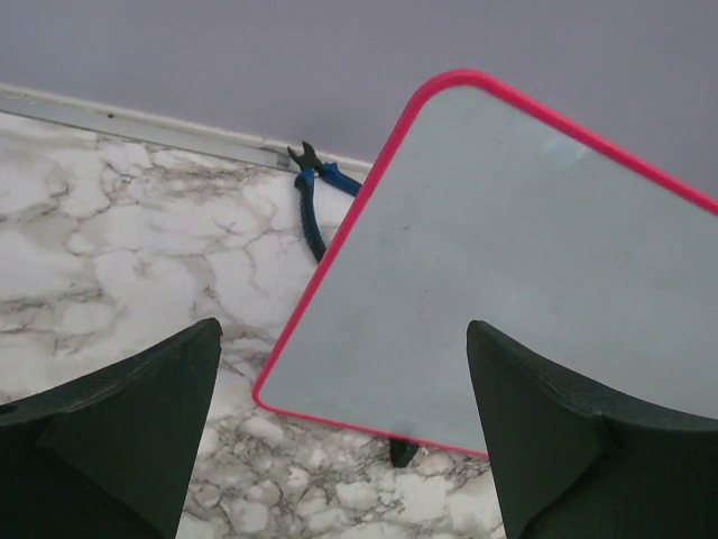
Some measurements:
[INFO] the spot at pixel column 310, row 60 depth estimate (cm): 42.5
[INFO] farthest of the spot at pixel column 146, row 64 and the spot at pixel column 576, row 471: spot at pixel column 146, row 64
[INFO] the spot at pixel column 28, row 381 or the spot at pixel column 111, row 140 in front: spot at pixel column 28, row 381
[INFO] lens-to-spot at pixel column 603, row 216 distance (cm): 24.0
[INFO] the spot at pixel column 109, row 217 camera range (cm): 39.2
